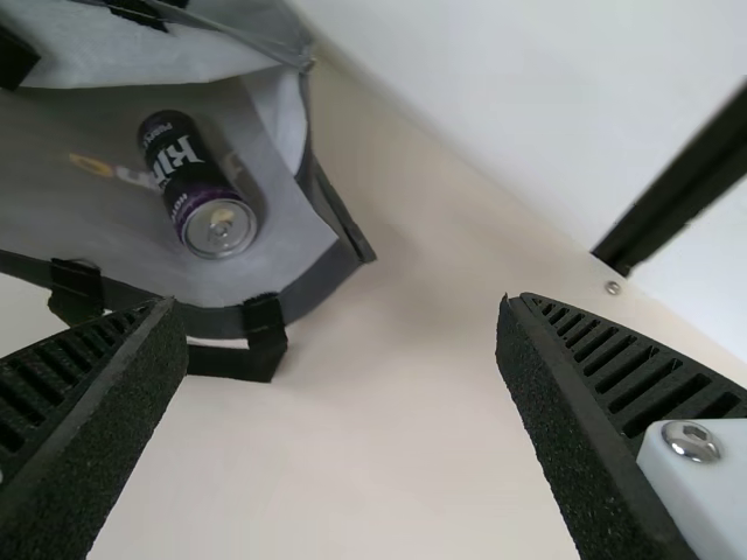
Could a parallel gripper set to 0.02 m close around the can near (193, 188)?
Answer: No
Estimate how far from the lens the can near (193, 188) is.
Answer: 0.324 m
